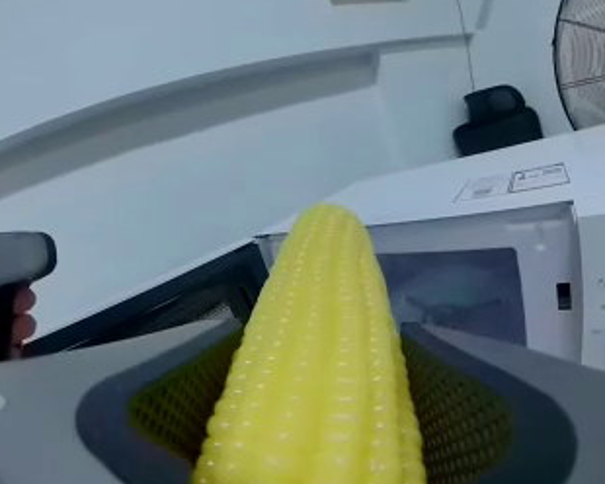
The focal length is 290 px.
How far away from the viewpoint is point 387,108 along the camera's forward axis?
121.7cm

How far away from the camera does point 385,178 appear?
0.491 meters

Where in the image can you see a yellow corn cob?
[309, 418]

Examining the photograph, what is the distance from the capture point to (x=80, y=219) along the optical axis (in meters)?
0.985

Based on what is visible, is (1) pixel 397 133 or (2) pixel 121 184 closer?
(2) pixel 121 184

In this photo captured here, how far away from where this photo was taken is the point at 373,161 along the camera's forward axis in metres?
1.275

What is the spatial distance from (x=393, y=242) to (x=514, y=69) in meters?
1.547

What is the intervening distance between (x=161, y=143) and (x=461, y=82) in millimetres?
1437

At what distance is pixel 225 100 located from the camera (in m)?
1.055

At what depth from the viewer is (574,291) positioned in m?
0.161

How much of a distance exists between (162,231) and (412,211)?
3.423ft

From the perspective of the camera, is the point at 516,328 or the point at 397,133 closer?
the point at 516,328

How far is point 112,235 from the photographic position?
1029 mm

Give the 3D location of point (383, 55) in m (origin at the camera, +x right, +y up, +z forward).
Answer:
(0.355, 0.816, 1.101)

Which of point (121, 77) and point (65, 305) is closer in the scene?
point (121, 77)

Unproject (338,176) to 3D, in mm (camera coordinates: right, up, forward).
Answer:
(155, 281, 1240)

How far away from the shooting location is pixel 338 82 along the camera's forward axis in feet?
3.831

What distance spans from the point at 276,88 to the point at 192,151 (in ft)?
1.397

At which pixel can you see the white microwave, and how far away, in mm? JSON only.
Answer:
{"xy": [557, 242], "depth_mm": 160}
